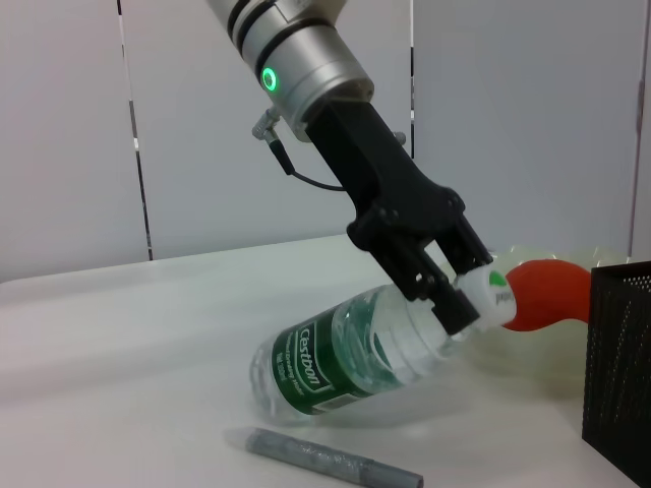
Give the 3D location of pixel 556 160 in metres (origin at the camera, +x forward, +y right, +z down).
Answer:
(0.681, 0.246, -0.094)

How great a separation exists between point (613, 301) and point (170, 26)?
0.67 meters

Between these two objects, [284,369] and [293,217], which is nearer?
[284,369]

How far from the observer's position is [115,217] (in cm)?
83.7

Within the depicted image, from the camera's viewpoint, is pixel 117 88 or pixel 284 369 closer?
pixel 284 369

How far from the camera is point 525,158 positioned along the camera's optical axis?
725mm

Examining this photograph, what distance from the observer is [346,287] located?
0.69 metres

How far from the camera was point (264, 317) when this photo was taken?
61.1cm

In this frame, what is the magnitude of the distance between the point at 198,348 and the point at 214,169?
38.1 cm

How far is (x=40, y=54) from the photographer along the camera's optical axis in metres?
0.76

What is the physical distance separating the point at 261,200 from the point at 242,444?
0.54 m

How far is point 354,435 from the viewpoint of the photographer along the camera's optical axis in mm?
397

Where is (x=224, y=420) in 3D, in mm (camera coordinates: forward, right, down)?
(422, -74, 119)

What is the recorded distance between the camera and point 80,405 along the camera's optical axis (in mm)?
451

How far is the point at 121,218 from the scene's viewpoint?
840mm

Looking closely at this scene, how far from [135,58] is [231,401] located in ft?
1.73

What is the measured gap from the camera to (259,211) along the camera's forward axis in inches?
35.53

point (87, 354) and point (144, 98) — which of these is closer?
point (87, 354)

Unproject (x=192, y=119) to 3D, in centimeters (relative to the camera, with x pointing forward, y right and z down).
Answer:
(83.9, -18.9, -17.1)

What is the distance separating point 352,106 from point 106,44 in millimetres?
555

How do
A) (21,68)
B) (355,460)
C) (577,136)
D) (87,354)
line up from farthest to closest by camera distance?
(21,68) → (577,136) → (87,354) → (355,460)

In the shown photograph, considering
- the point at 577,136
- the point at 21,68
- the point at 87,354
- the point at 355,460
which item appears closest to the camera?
the point at 355,460

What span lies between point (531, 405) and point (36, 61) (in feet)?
2.26
